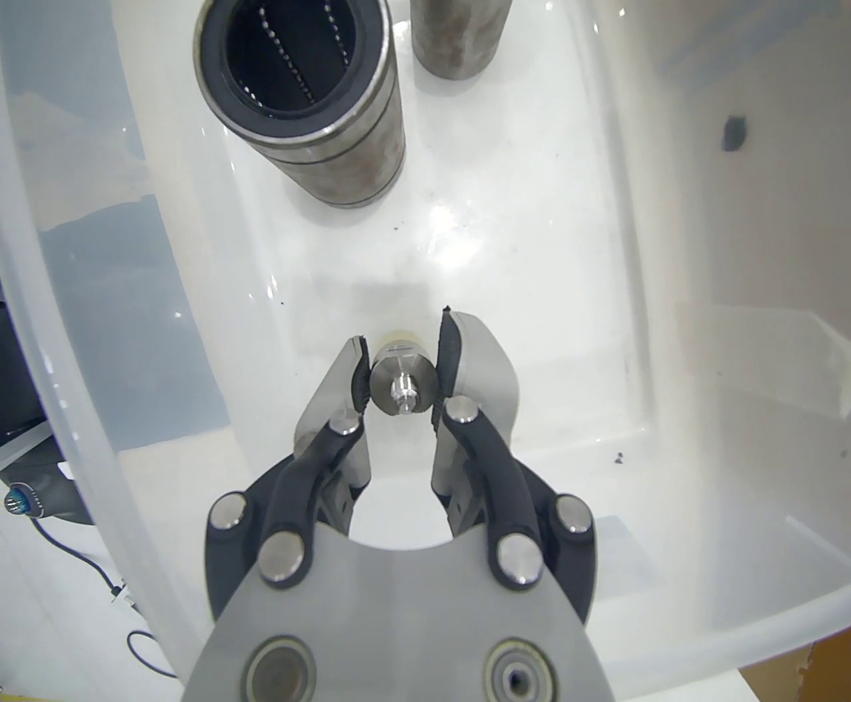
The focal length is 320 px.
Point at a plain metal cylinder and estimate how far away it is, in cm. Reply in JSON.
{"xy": [459, 33], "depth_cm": 10.8}
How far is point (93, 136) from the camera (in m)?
0.143
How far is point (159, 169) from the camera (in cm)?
14.6
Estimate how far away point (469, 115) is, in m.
0.139
